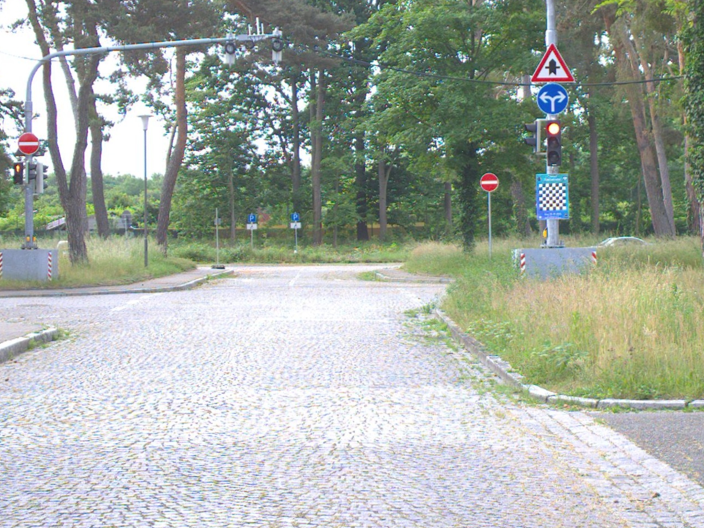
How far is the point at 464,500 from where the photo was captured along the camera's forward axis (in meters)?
10.7

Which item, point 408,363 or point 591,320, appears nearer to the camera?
point 591,320

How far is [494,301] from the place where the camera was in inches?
1231

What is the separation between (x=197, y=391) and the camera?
58.7ft

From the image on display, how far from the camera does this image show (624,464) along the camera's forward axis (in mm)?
12883

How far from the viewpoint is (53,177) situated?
53094 mm

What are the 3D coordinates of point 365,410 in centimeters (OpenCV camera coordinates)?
(11, 121, 1589)

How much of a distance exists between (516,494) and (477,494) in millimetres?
252

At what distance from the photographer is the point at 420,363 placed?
22188 mm

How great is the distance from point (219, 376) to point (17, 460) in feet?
22.1

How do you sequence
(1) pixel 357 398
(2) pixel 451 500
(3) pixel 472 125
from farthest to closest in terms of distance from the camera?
1. (3) pixel 472 125
2. (1) pixel 357 398
3. (2) pixel 451 500

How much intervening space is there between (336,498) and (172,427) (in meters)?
4.08

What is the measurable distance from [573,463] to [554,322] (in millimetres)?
7666

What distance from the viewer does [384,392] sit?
17.6m

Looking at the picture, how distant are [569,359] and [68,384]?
500cm

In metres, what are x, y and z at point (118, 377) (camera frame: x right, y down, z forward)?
(-2.43, 1.17, 19.79)

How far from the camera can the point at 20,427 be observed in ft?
49.1

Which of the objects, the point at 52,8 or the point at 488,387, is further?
the point at 52,8

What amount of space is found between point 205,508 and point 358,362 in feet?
38.7

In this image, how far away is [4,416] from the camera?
52.0 ft

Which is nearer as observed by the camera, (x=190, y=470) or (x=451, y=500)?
(x=451, y=500)

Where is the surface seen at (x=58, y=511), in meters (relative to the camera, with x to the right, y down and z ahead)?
(-1.57, 1.32, 10.21)

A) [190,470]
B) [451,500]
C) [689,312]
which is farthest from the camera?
[689,312]
